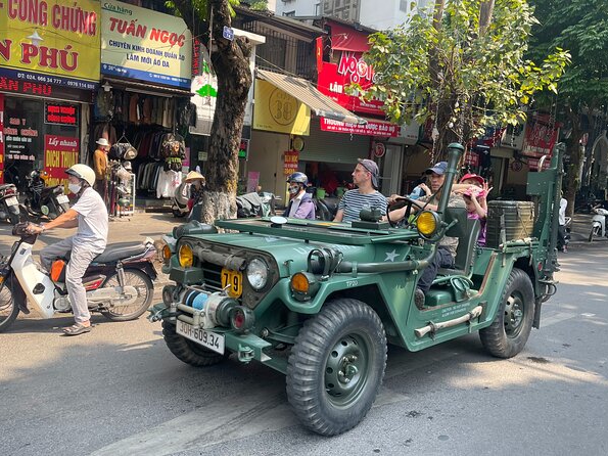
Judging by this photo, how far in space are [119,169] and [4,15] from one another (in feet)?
12.0

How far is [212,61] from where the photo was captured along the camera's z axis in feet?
26.6

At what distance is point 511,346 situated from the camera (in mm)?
5394

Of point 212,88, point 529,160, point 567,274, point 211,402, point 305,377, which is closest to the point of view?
point 305,377

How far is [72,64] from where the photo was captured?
11719 millimetres

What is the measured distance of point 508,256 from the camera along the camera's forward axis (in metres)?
5.19

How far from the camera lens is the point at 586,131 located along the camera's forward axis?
1864 cm

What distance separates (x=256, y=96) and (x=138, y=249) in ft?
32.1

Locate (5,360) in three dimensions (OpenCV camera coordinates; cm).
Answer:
(-255, 113, 466)

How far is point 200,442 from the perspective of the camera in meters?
3.43

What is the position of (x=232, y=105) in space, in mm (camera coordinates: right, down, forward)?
(-1075, -1833, 8244)

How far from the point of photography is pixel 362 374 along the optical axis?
3.78 m

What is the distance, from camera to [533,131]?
78.3 ft

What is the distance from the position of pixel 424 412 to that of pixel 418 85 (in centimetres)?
863

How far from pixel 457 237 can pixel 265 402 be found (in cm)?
223

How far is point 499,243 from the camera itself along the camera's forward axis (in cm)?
516

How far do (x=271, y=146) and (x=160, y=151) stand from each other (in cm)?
435

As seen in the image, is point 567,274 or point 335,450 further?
point 567,274

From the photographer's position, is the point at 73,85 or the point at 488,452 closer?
the point at 488,452

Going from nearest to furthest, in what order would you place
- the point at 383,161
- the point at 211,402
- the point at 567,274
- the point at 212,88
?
the point at 211,402 < the point at 567,274 < the point at 212,88 < the point at 383,161

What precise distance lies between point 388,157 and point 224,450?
18.4 meters

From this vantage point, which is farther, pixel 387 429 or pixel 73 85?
pixel 73 85

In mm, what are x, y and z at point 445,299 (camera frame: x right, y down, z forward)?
(1148, 579, 4515)
